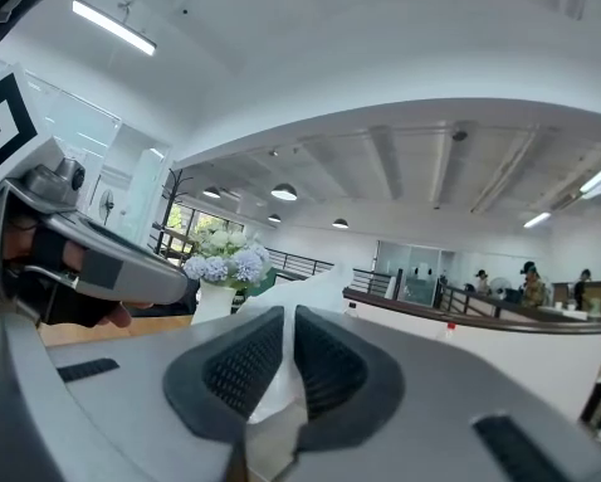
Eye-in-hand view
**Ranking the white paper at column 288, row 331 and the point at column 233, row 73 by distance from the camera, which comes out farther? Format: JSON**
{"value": "point at column 233, row 73"}

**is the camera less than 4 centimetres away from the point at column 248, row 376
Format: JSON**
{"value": false}

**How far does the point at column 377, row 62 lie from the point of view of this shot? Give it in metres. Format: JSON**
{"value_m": 1.030}

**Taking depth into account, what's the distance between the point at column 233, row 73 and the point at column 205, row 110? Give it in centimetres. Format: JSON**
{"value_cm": 78.3}

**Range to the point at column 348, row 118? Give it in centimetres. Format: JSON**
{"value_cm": 117.9}

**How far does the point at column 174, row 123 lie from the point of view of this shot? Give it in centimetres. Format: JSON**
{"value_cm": 240.8}

